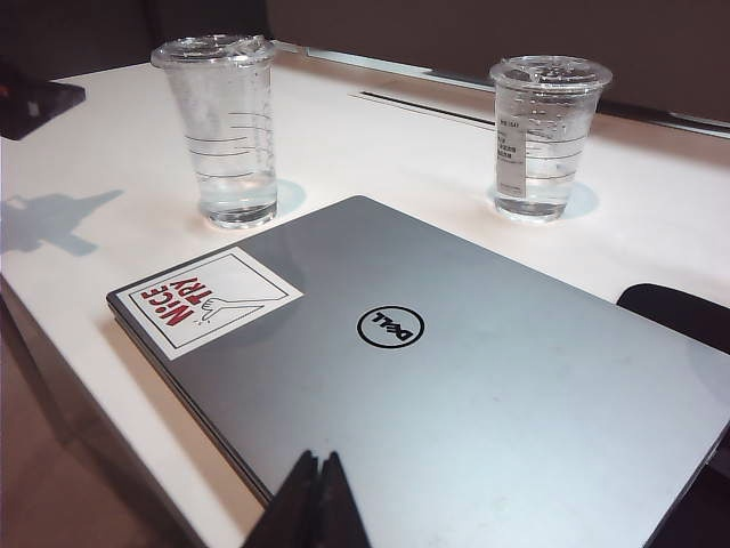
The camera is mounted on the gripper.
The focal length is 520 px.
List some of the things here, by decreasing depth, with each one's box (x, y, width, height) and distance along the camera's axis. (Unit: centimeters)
clear plastic cup: [489, 56, 124, 165], 39.6 cm
clear plastic cup: [151, 35, 126, 193], 37.4 cm
black plastic object: [617, 283, 113, 71], 32.7 cm
silver Dell laptop: [108, 198, 622, 350], 25.8 cm

